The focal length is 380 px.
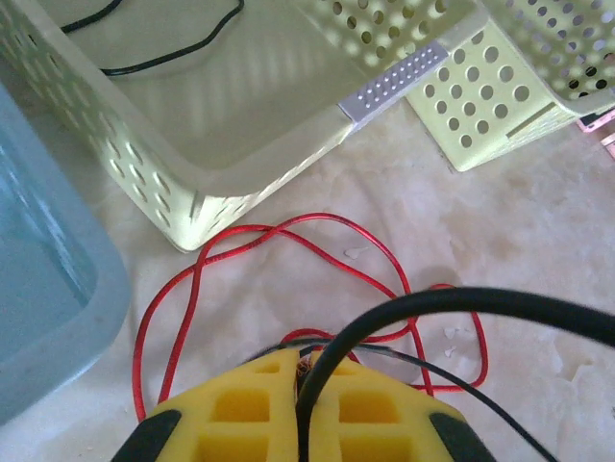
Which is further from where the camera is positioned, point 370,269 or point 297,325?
point 370,269

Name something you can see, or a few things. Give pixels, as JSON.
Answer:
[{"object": "red cable", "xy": [279, 226]}, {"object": "black cable", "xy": [461, 300]}]

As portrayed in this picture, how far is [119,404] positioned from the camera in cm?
14.7

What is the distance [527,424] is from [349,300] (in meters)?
0.124

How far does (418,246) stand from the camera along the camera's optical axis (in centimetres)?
23.4

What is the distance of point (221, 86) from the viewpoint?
0.741 ft

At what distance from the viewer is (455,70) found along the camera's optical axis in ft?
0.795

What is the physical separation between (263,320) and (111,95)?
11.6cm

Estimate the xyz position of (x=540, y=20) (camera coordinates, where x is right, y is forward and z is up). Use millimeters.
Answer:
(230, 360, 205)

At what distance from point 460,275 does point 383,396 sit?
187 millimetres

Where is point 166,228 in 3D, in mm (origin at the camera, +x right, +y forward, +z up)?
(-59, 167, 2)

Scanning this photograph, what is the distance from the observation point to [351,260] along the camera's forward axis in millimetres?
213

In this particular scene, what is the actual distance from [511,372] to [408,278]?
8.2cm

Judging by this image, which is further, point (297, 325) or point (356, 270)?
point (356, 270)

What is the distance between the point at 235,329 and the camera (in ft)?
0.574

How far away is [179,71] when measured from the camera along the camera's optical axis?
0.718ft

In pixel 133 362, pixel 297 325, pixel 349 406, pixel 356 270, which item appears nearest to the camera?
pixel 349 406

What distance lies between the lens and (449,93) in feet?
0.830
